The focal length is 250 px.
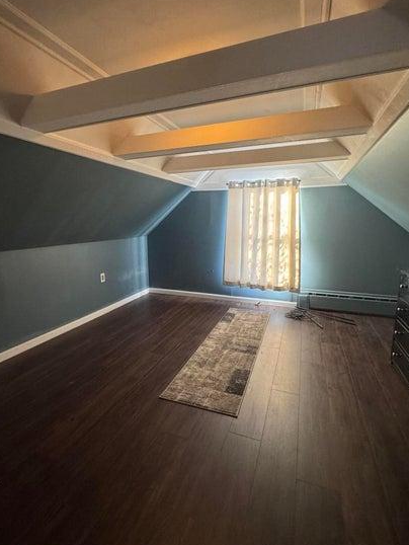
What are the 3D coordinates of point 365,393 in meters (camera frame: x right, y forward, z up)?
(1.26, 1.94, -0.94)

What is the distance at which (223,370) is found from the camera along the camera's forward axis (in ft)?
7.36

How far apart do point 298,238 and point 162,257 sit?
7.60 feet

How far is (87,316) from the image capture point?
3.33 metres

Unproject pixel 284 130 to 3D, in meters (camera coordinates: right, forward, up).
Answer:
(0.56, 1.72, 1.00)

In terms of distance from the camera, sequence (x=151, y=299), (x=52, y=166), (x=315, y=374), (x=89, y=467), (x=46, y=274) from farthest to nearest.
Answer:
(x=151, y=299) > (x=46, y=274) > (x=315, y=374) > (x=52, y=166) > (x=89, y=467)

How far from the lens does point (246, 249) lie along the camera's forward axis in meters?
3.85

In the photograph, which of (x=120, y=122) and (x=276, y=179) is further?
(x=276, y=179)

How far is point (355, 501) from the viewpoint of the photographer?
119cm

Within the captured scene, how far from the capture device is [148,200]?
3296 millimetres

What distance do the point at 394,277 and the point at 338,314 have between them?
2.86ft

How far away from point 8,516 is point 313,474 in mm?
1466

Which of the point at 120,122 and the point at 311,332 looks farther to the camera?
the point at 311,332

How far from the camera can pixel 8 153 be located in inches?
61.1

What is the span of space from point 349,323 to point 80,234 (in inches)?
140

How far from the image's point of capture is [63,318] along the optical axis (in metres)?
3.00

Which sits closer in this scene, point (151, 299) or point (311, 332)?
point (311, 332)

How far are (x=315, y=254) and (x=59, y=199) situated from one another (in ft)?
10.9

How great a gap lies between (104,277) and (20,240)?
4.37 feet

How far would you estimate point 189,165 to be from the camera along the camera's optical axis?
2772mm

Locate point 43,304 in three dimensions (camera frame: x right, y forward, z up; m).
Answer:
(-1.78, 2.73, -0.35)

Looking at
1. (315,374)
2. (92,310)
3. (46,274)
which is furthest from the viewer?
(92,310)

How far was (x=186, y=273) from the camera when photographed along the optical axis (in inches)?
174
